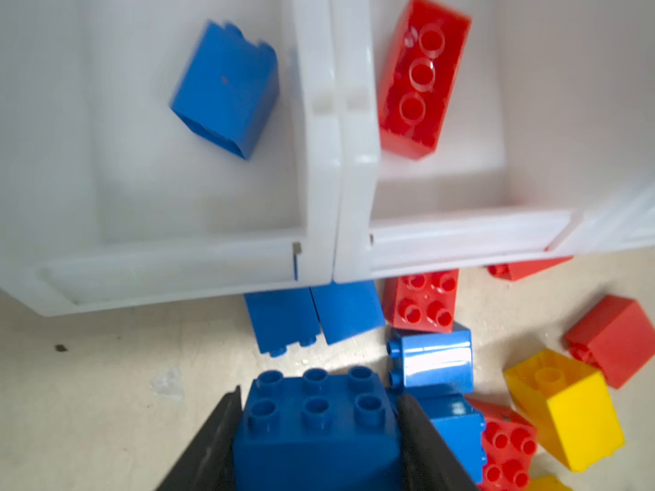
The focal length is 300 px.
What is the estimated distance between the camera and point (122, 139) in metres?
0.15

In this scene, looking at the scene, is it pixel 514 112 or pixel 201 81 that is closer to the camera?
pixel 201 81

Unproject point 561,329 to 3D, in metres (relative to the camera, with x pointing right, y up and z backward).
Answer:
(0.139, -0.047, -0.182)

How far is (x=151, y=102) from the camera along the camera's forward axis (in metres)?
0.15

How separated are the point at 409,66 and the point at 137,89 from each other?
133 millimetres

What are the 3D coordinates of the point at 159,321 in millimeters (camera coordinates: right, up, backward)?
(-87, -36, -156)

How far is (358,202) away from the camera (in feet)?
0.34

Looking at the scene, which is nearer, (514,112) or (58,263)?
(58,263)

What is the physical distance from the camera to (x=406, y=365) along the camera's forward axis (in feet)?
0.52

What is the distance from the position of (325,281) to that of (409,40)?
0.12 metres

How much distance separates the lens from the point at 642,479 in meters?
0.19

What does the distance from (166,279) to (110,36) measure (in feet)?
0.39

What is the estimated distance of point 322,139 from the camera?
3.40 inches

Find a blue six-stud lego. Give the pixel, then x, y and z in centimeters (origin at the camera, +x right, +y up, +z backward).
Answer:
(317, 438), at (-0.2, -4.1, -7.0)

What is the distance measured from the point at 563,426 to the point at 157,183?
0.23 meters

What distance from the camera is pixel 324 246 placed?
11.9 centimetres

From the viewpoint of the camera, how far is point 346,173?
9.1cm

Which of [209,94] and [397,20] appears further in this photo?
[397,20]
